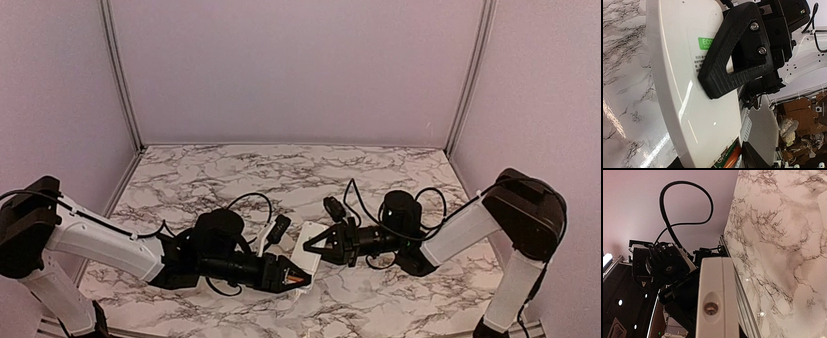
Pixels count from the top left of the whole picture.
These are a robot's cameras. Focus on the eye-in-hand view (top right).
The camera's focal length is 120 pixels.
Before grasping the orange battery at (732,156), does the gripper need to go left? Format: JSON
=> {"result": false}
